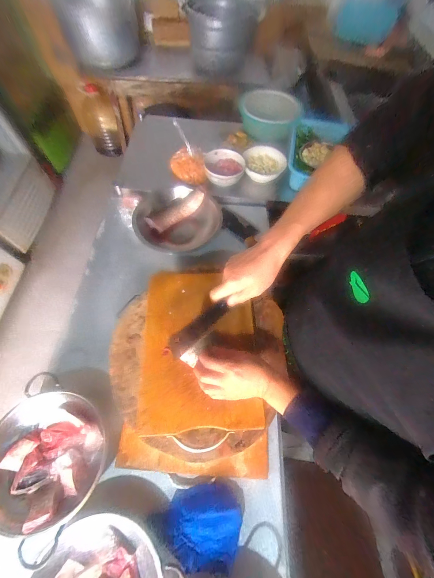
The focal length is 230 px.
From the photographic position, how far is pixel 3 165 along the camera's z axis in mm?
1268

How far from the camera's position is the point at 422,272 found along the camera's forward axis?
0.585 feet

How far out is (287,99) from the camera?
1017mm

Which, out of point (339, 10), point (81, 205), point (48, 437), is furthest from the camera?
point (81, 205)

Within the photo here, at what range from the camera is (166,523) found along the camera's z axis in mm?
443

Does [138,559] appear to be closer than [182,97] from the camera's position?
Yes

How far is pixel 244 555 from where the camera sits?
435 millimetres

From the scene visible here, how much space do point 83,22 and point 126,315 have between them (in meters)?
1.241

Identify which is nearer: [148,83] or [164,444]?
[164,444]

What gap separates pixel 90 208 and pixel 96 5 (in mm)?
1145

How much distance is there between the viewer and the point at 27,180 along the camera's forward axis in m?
1.370

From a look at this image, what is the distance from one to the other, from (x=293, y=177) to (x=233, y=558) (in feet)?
3.409

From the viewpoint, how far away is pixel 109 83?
1.046m

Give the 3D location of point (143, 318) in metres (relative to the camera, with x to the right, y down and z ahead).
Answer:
(-0.176, 0.070, 0.537)

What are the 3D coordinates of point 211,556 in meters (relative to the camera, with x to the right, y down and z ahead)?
(-0.011, 0.509, 0.430)

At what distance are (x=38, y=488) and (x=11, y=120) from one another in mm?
1570

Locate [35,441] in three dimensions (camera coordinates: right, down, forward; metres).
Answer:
(-0.387, 0.325, 0.478)

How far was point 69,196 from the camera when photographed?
156.1cm

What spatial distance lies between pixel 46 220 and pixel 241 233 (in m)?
1.448

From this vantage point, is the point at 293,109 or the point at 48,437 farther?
the point at 293,109

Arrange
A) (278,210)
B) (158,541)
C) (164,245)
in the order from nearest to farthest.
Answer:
(158,541) < (164,245) < (278,210)

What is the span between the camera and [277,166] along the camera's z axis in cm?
87.1

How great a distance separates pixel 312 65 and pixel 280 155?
1.960 feet
